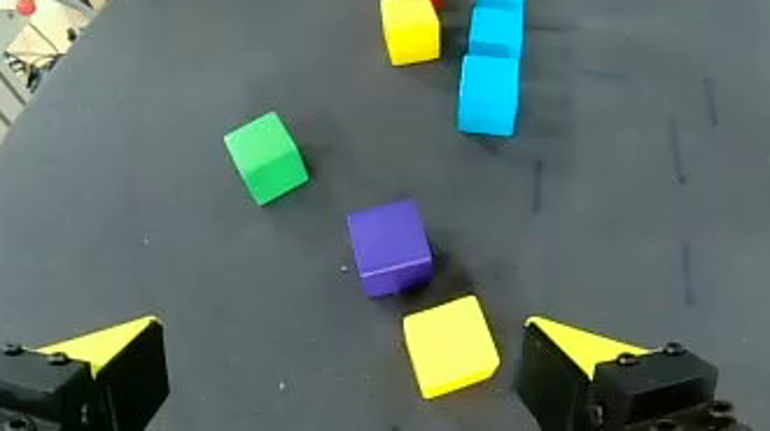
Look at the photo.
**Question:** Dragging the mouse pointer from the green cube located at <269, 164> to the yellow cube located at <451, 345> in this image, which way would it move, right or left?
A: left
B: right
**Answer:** B

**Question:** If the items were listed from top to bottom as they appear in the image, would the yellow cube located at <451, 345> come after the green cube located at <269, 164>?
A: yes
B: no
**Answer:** A

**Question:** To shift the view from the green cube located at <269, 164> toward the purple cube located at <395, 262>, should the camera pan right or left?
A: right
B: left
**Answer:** A

